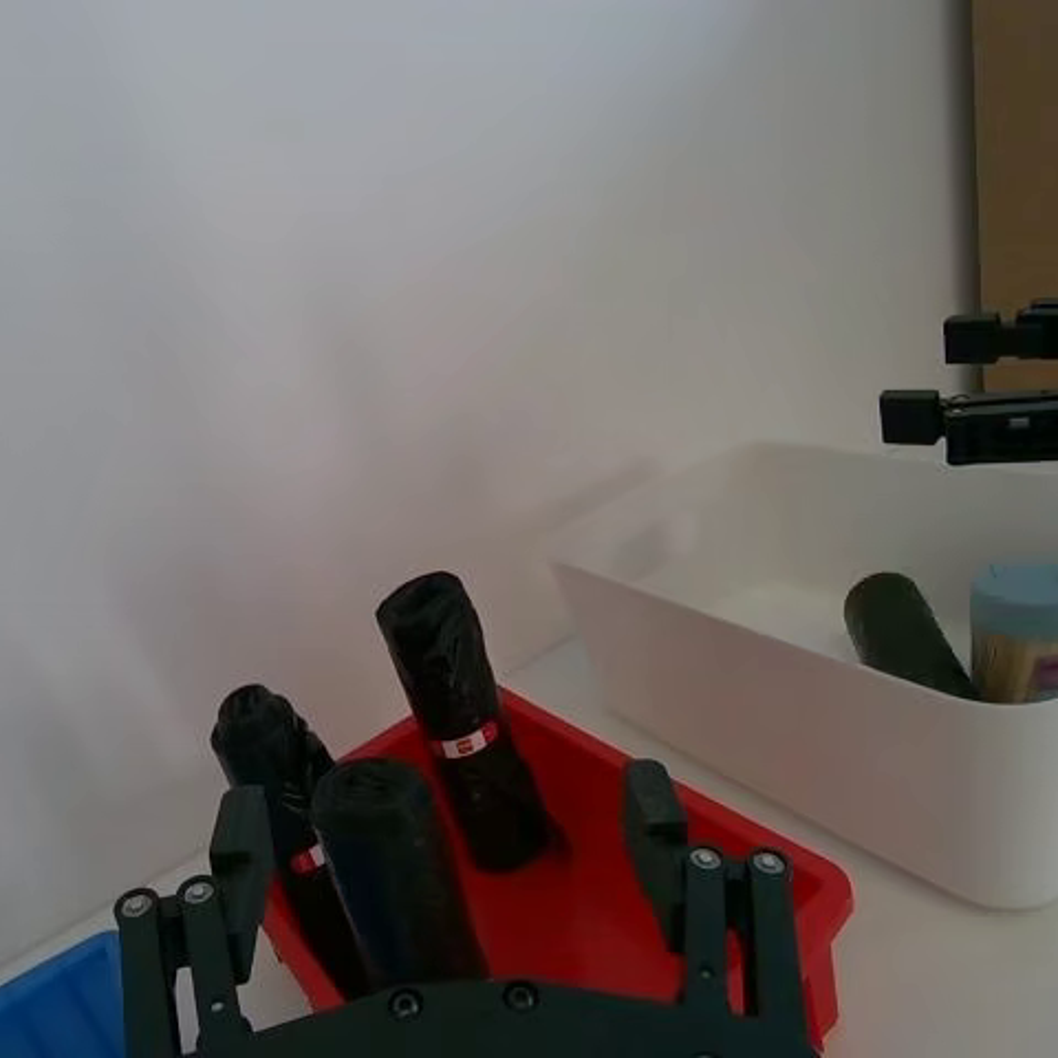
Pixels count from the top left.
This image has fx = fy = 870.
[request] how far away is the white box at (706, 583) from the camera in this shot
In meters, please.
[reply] Roughly 0.606 meters
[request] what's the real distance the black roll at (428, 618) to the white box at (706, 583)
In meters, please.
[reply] Roughly 0.292 meters
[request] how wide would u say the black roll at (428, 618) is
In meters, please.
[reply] Roughly 0.038 meters
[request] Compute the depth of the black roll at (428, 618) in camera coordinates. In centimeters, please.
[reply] Roughly 39.3 centimeters
